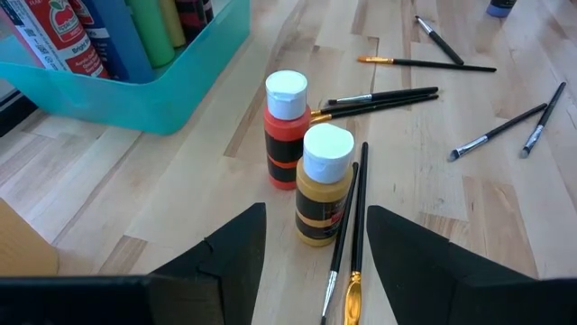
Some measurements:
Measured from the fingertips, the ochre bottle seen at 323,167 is 2.1 in away.
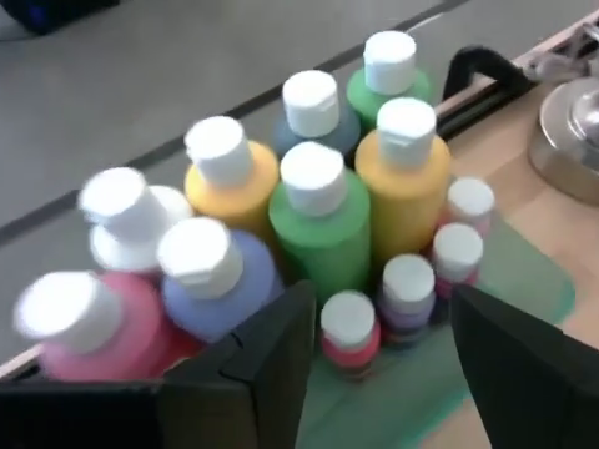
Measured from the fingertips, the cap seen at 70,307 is 4.7 in away.
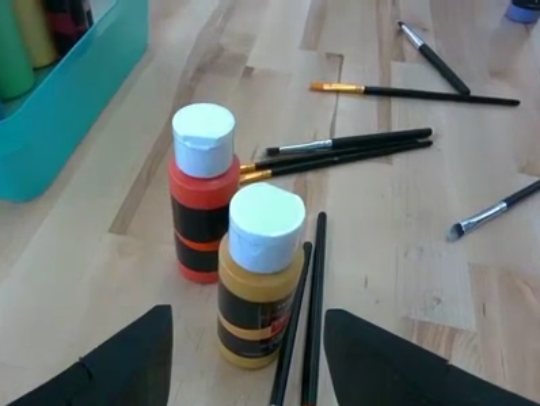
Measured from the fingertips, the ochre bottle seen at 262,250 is 2.1 in away.
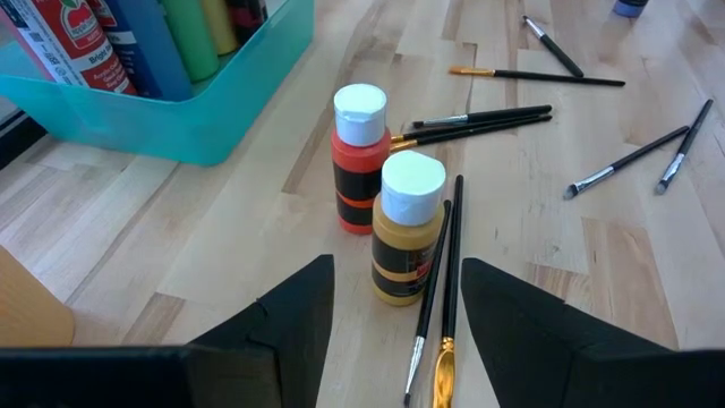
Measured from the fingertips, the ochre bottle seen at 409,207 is 2.1 in away.
